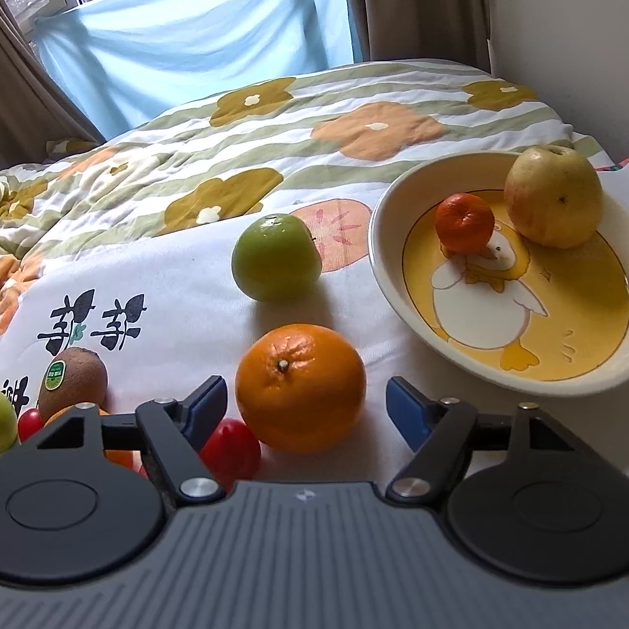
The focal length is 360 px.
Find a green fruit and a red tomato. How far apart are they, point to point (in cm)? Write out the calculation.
Green fruit: at (276, 256), depth ≈ 20.7 cm
Red tomato: at (231, 452), depth ≈ 15.6 cm
Offset across the image ≈ 9.8 cm
Depth offset = 20.7 - 15.6 = 5.1 cm
Total distance = √(offset across the image² + depth offset²) = √(9.8² + 5.1²) = 11.0 cm
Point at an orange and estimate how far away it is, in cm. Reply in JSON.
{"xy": [301, 387], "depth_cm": 14.1}
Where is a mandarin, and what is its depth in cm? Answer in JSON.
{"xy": [465, 222], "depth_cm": 19.9}
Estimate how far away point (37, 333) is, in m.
0.275
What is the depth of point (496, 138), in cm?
62.5
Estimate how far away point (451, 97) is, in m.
0.779
